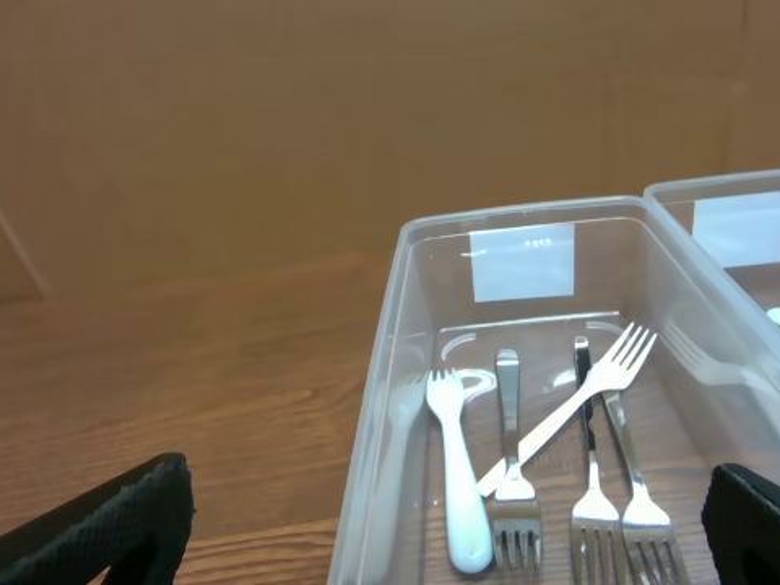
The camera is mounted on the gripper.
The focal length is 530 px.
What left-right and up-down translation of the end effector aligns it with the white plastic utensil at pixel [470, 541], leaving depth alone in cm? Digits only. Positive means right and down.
+1.0, +15.7
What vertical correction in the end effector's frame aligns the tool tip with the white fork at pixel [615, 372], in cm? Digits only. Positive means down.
+14.2
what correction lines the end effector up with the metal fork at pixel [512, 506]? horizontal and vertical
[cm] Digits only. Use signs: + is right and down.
+3.4, +15.7
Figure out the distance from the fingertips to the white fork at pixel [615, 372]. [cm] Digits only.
30.1
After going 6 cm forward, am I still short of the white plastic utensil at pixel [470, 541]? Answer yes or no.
Yes
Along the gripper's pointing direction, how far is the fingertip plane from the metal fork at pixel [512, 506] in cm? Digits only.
13.6
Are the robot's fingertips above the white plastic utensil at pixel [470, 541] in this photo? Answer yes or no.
Yes
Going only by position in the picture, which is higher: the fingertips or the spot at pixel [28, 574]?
The fingertips
